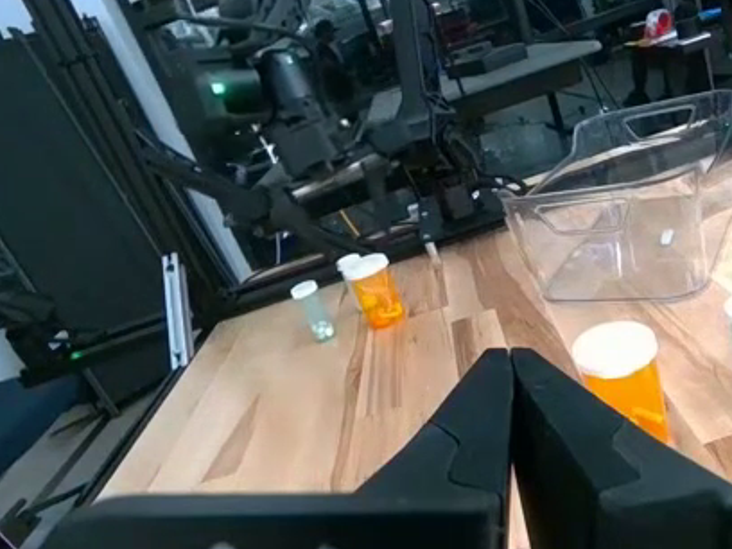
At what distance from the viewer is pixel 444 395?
44.3 centimetres

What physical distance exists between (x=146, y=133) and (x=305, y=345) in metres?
0.333

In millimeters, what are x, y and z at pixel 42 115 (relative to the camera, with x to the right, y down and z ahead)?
(-1469, -733, 2916)

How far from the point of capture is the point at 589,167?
0.597m

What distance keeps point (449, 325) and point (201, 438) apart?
0.240 metres

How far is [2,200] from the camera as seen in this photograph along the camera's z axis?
272.3cm

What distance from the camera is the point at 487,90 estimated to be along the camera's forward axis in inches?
41.02

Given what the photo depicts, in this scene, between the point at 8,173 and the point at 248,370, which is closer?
the point at 248,370

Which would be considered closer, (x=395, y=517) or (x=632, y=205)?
(x=395, y=517)

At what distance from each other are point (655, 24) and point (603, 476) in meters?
2.777

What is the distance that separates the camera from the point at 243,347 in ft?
2.284

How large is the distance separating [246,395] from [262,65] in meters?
0.304

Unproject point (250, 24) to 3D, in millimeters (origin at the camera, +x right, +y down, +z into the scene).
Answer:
(-98, -217, 519)

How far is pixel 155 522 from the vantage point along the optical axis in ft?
0.122

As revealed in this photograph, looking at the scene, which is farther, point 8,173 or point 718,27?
point 8,173

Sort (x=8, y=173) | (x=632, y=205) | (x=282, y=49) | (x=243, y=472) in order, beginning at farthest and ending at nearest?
(x=8, y=173)
(x=282, y=49)
(x=243, y=472)
(x=632, y=205)

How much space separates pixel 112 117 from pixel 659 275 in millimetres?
626

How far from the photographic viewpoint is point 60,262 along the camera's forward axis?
110.83 inches

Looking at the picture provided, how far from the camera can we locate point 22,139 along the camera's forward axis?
2840 mm

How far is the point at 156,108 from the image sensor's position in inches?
139.64

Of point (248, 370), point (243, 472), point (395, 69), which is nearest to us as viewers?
point (243, 472)

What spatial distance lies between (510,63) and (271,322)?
74.9 centimetres

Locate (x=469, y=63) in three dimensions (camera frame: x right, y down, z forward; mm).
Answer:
(212, -431, 1162)
